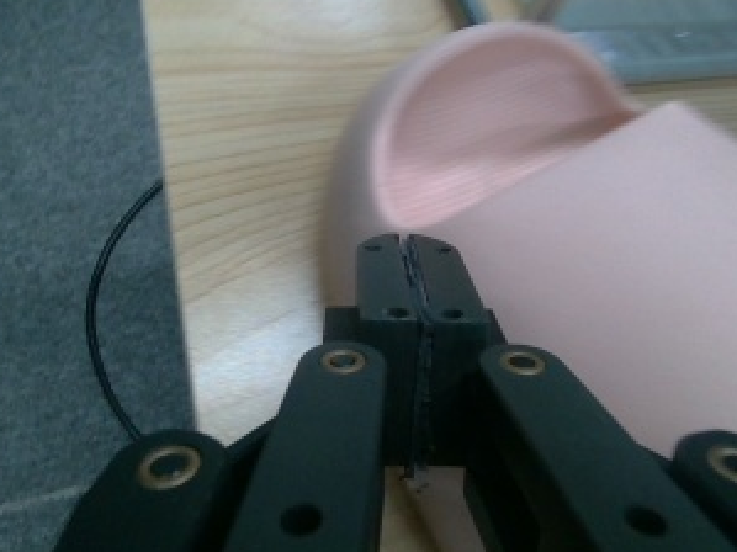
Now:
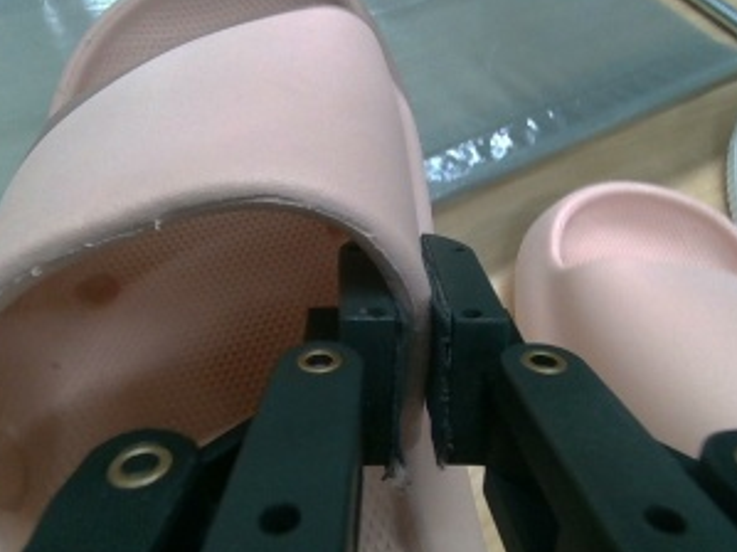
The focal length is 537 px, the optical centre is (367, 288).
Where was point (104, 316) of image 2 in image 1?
out of view
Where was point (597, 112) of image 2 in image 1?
out of view
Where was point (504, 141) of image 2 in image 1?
out of view
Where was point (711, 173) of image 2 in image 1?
out of view
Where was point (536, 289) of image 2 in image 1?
out of view
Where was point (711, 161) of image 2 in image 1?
out of view
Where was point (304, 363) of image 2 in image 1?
on the gripper
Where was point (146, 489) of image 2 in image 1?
on the gripper
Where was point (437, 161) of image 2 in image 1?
out of view
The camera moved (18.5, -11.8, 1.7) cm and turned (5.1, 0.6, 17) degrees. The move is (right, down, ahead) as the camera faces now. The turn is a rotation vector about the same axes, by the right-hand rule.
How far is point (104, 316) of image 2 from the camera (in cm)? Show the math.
In image 1: out of view, so can't triangulate
Estimated depth ~ 12.9 cm
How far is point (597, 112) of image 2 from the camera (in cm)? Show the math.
In image 1: out of view, so can't triangulate
Estimated depth ~ 28.7 cm
